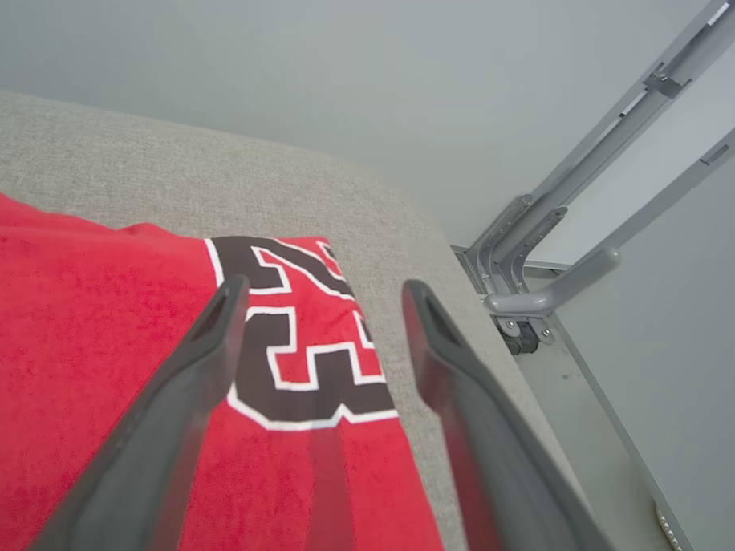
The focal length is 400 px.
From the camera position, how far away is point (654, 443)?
497mm

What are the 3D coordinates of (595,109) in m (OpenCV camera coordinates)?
(0.373, -0.273, 0.659)

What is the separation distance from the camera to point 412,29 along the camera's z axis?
1.640 ft

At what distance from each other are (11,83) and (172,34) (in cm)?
20.9

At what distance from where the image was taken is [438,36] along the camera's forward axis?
0.513m

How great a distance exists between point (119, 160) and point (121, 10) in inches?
12.72

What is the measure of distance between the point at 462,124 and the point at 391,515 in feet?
1.970

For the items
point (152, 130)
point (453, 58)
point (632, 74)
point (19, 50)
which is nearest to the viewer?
point (152, 130)

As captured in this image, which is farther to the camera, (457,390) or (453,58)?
(453,58)

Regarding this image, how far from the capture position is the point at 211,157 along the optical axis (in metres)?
0.250

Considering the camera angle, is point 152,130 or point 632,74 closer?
point 152,130

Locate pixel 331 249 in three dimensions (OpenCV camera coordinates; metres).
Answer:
(-0.022, -0.016, 0.234)

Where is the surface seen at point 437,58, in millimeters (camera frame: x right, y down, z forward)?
(96, -298, 536)

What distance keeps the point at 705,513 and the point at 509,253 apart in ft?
1.582

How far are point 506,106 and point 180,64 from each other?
1.556 feet

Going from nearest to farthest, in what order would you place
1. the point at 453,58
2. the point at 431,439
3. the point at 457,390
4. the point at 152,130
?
the point at 457,390 < the point at 431,439 < the point at 152,130 < the point at 453,58

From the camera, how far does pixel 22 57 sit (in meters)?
0.396

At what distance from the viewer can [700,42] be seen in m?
0.537

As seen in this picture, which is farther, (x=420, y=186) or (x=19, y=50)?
(x=420, y=186)

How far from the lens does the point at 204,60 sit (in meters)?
0.461

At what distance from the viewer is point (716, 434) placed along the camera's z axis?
46.1 cm

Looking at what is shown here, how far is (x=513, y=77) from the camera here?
578 millimetres

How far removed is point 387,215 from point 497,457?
24.3 centimetres
